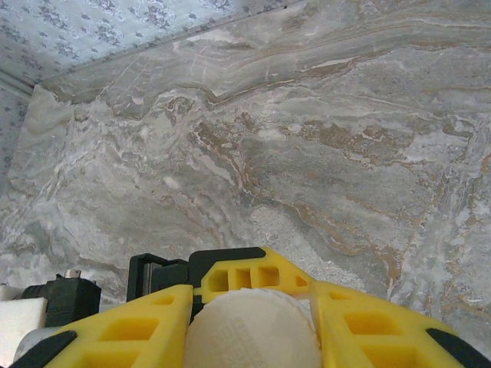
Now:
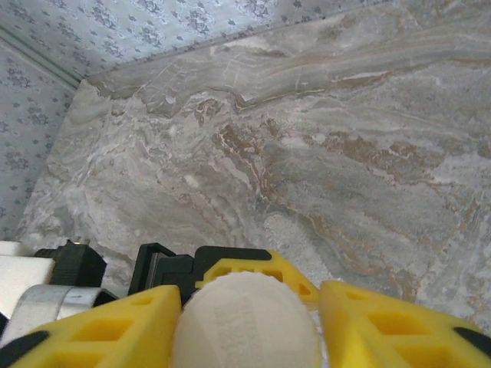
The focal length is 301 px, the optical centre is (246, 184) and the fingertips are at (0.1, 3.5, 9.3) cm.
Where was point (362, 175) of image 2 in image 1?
[340, 161]
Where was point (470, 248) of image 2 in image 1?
[444, 219]
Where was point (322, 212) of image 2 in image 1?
[306, 200]
